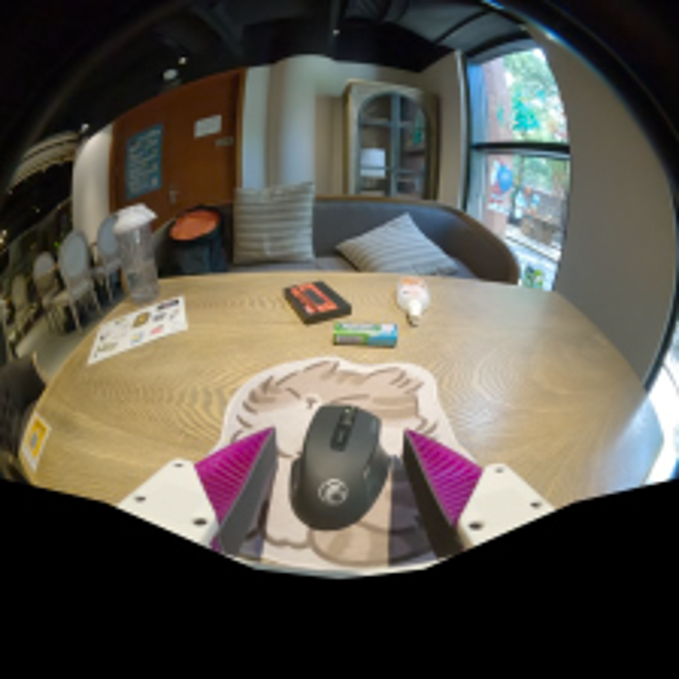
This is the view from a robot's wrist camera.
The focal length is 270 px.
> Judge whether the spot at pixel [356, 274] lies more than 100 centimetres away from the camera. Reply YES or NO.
NO
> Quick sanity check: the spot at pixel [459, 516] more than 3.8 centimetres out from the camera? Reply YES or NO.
YES
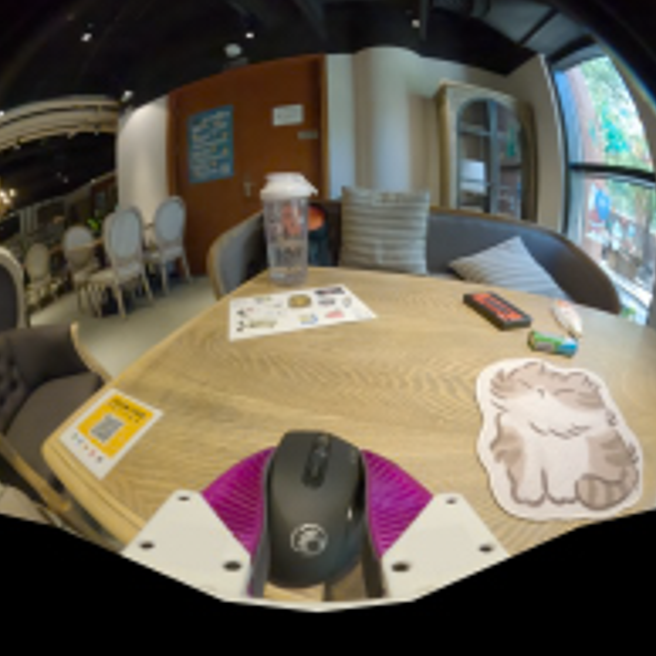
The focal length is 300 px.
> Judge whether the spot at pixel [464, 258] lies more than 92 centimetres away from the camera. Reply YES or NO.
YES
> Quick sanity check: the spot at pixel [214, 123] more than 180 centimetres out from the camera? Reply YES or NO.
YES
